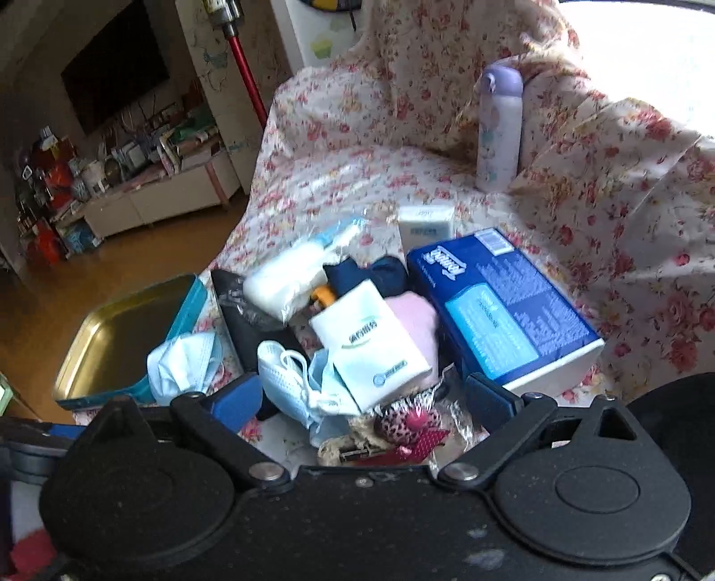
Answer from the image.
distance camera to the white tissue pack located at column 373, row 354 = 21.1 centimeters
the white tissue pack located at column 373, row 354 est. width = 5.2 centimeters
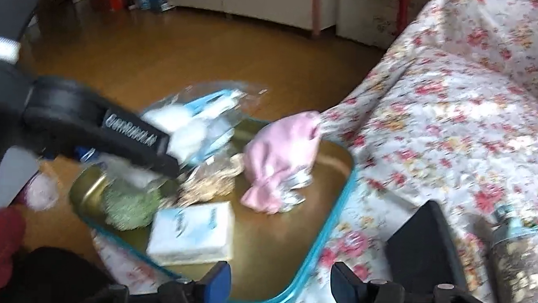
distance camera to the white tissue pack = 26.3 centimeters
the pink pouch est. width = 6.9 centimeters
